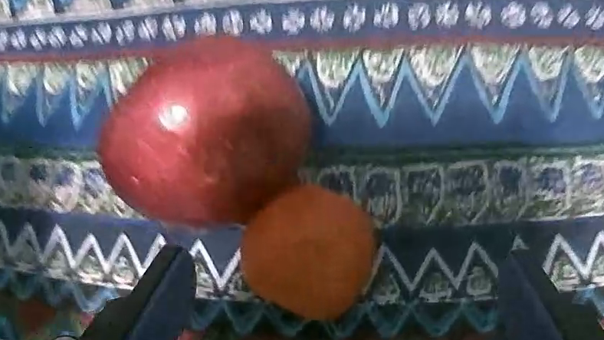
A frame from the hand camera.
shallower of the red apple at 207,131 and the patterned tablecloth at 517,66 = the red apple
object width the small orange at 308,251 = 0.04 meters
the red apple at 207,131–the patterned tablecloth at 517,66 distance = 0.13 meters
